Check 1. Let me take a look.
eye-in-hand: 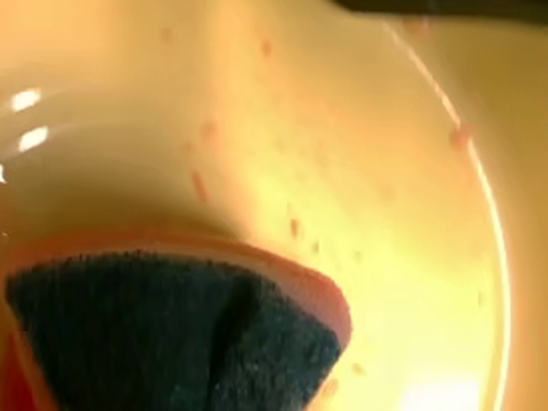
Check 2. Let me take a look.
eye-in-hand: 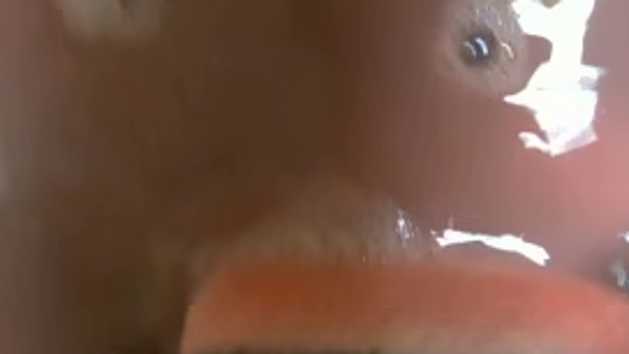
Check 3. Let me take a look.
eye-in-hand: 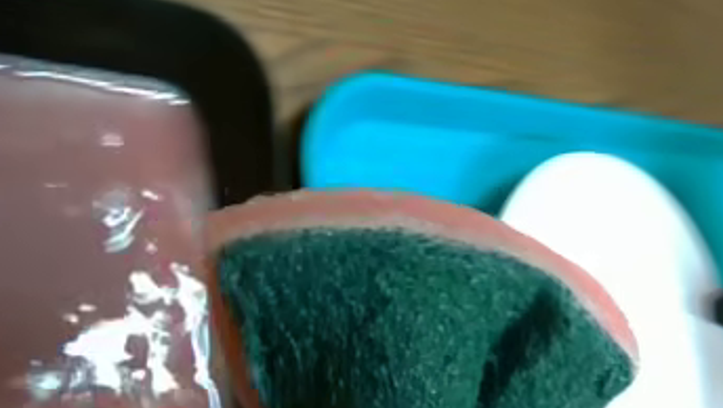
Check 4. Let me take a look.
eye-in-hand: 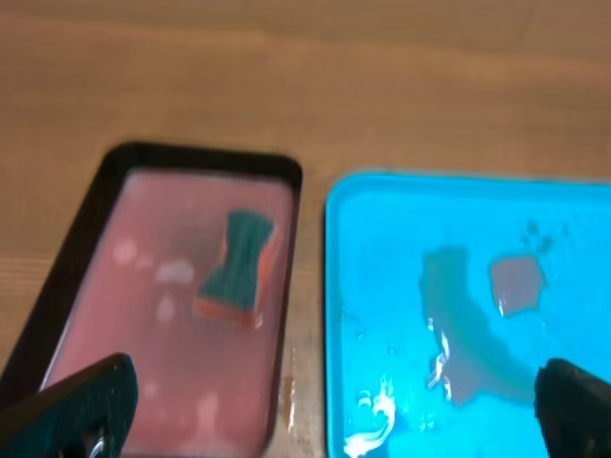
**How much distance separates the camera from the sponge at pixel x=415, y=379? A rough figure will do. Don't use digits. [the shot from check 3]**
seven centimetres

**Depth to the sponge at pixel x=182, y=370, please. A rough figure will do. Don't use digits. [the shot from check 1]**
nine centimetres

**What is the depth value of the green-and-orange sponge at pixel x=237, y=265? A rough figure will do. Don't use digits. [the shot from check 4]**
thirty-five centimetres

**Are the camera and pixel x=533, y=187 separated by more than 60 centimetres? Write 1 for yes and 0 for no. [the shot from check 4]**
0

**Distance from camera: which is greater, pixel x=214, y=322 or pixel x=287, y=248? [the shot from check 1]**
pixel x=287, y=248

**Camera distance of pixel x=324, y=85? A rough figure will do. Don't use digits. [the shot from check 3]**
twenty-nine centimetres

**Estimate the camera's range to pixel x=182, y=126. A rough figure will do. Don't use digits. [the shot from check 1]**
thirteen centimetres

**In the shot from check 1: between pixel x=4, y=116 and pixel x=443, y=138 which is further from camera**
pixel x=443, y=138

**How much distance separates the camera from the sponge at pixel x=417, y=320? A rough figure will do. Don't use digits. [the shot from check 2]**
eight centimetres

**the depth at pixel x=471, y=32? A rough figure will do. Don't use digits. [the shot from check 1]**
fourteen centimetres

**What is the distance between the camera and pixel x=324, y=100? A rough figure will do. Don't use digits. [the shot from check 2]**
nine centimetres

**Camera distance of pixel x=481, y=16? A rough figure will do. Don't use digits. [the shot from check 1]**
eleven centimetres

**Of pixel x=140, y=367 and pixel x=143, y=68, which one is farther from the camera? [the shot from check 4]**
pixel x=143, y=68

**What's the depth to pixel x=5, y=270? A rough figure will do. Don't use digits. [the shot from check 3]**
twenty centimetres

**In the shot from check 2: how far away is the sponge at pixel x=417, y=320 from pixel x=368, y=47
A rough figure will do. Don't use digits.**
three centimetres

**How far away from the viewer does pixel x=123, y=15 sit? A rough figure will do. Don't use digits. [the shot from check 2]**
nine centimetres

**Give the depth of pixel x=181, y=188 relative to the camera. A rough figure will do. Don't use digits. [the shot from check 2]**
nine centimetres

